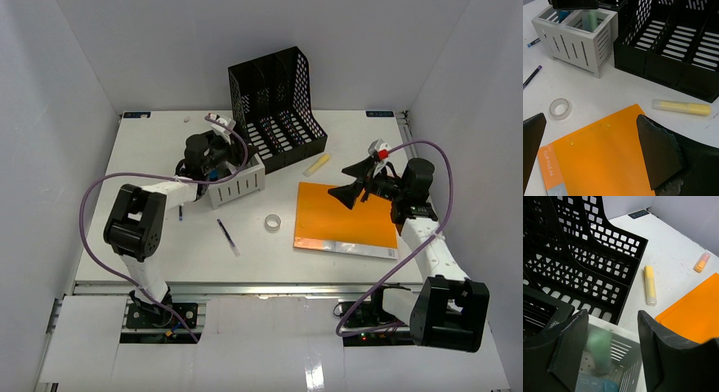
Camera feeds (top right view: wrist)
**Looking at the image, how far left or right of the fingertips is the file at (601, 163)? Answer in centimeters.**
1.3 centimeters to the right

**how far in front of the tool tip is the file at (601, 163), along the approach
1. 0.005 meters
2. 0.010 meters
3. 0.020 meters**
3.

